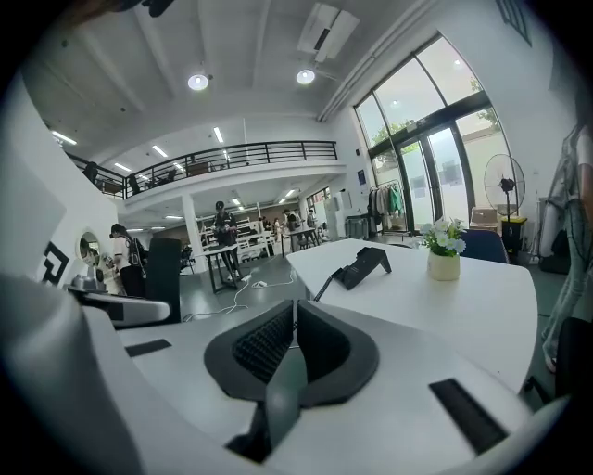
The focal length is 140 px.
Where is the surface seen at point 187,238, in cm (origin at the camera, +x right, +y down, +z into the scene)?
(-444.4, 28.8, 487.7)

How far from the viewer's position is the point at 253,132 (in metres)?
4.049

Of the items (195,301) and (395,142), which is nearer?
(195,301)

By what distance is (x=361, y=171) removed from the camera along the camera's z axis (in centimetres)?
390.0

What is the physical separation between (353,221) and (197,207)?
17.878ft

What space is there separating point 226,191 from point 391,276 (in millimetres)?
4835

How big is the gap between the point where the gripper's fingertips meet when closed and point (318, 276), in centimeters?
49.7

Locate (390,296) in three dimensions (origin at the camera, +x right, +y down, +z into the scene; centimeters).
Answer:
(26.5, 18.3, 33.3)

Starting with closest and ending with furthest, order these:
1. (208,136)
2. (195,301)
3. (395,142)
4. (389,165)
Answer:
1. (195,301)
2. (395,142)
3. (389,165)
4. (208,136)

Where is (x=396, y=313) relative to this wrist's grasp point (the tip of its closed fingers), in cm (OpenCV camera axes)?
(24.4, 14.1, 15.9)

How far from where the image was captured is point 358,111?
356.6 centimetres

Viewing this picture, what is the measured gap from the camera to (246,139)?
13.141ft

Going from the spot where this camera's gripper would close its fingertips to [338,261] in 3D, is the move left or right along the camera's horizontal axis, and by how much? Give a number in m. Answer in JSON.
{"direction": "right", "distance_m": 0.227}

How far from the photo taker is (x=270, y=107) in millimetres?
3890

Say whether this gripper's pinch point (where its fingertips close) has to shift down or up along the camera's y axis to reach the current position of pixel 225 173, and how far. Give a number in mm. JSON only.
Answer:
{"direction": "up", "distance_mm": 1727}

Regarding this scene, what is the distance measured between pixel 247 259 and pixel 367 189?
422.5 centimetres

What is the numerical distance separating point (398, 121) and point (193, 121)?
20.356ft

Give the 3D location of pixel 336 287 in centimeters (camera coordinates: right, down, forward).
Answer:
(14.0, 19.4, 46.3)

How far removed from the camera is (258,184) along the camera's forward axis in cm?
430.8

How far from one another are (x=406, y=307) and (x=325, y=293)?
0.803ft

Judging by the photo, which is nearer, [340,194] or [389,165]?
[389,165]

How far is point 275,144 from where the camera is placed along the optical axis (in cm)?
417.6

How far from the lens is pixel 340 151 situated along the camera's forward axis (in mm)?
4569

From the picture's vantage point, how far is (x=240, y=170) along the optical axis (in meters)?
3.689

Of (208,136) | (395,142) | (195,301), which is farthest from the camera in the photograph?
(208,136)

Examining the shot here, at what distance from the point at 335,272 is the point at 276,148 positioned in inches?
186.71
